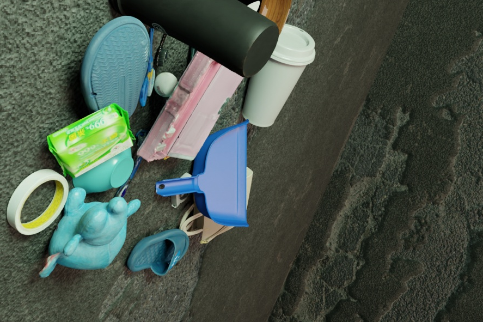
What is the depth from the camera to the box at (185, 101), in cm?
86.1
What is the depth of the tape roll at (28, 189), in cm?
69.2
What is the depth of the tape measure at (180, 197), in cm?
109.1
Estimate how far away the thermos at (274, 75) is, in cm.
113.1
